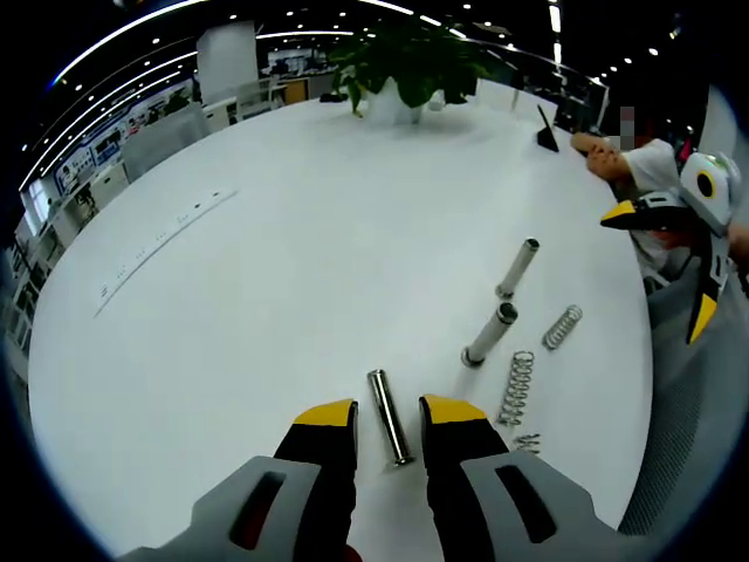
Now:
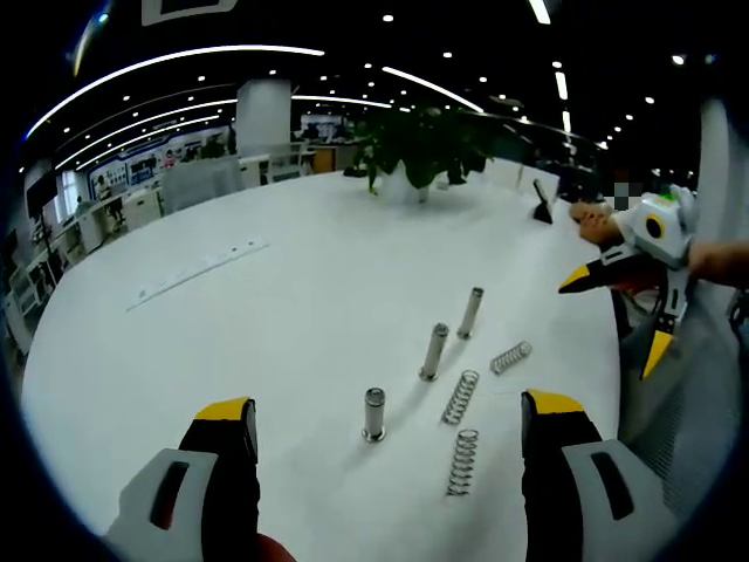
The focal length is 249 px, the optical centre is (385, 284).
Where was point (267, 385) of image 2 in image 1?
[264, 399]
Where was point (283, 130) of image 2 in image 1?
[250, 70]
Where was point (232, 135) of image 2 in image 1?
[196, 86]
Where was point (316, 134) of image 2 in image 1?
[286, 68]
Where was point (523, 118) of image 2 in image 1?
[510, 46]
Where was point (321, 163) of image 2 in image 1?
[293, 95]
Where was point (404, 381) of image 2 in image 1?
[443, 367]
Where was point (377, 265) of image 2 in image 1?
[378, 199]
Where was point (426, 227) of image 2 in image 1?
[427, 151]
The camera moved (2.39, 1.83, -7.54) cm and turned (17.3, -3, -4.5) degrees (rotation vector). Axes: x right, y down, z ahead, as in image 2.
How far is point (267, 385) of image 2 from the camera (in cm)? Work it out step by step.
In image 1: (264, 399)
Lens distortion: too large to triangulate
Depth by eye ≈ 19.0 cm
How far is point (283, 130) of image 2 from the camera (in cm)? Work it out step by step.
In image 1: (250, 70)
Lens distortion: too large to triangulate
Depth by eye ≈ 419.9 cm
